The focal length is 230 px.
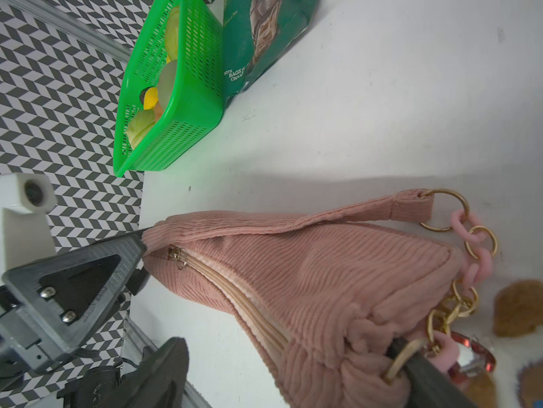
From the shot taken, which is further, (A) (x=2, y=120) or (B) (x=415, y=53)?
(A) (x=2, y=120)

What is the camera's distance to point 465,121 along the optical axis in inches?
6.29

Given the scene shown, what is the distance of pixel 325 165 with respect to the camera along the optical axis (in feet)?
0.752

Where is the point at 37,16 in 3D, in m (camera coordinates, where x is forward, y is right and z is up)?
(0.553, -0.576, 0.426)

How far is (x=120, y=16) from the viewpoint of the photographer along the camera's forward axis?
23.02 inches

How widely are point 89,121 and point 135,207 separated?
0.258m

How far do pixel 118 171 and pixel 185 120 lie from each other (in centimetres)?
27.7

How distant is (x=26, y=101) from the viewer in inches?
21.27

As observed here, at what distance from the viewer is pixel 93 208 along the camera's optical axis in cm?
63.5

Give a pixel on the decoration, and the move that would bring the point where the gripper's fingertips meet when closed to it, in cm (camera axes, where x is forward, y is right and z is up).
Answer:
(530,308), offset (3.7, 14.3, 0.0)

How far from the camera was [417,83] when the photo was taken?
182 millimetres

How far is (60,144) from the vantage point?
585mm

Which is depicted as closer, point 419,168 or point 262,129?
point 419,168

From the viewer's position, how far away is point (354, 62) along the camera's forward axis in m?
0.222

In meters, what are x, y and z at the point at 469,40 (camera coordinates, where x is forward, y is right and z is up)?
(0.164, 0.135, 0.104)

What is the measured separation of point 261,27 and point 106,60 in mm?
632

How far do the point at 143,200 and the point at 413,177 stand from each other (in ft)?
2.175

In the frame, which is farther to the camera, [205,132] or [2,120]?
[2,120]
